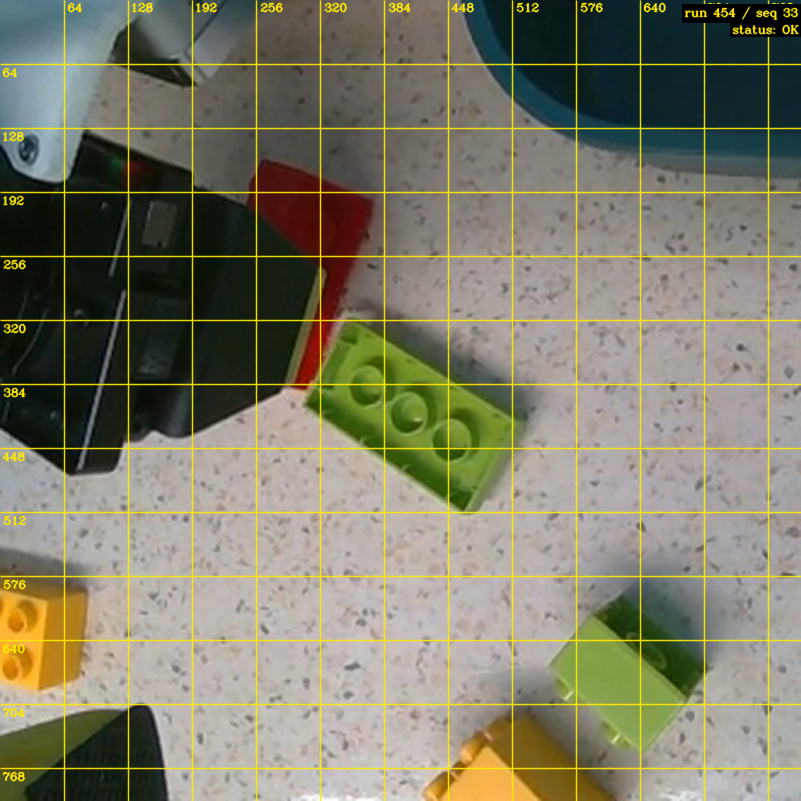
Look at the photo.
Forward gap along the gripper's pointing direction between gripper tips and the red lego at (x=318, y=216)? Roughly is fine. 21 centimeters
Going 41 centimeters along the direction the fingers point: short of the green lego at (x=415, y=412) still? nope
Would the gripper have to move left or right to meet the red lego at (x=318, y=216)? left
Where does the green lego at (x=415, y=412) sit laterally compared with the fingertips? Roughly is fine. 3 centimeters left
